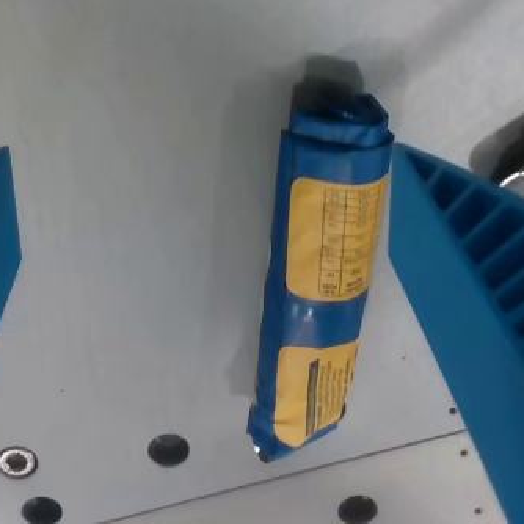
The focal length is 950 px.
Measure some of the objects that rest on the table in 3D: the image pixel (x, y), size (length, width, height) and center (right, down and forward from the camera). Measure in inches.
- blue yellow wrapped package: [336, 146], [5.8, 1.5, 1.2], [0.7, 0.2, 14.4] in

